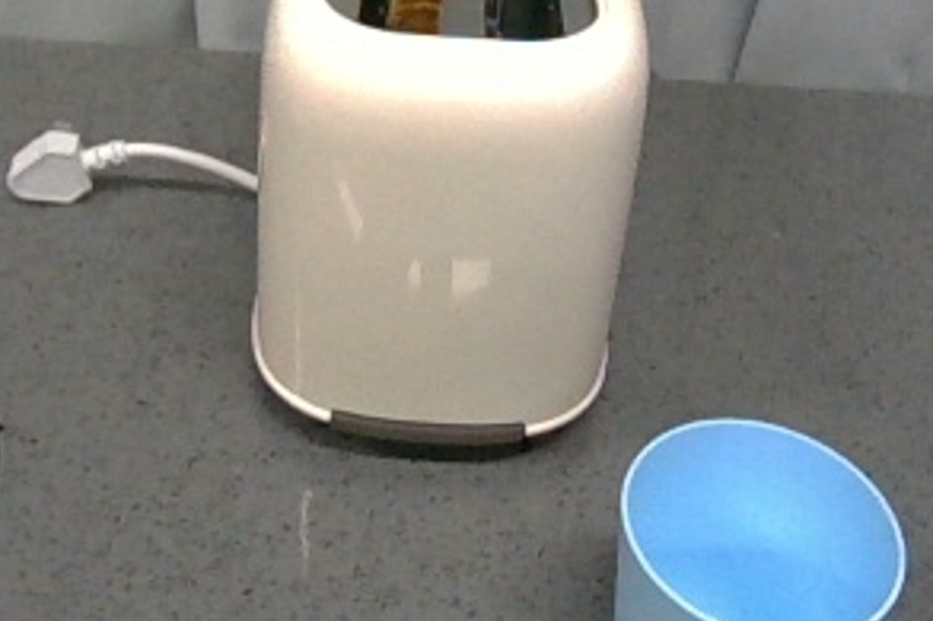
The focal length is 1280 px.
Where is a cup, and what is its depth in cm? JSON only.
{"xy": [759, 536], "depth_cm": 39.6}
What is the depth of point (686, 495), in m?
0.39
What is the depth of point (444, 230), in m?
0.41
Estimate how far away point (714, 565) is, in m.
0.40
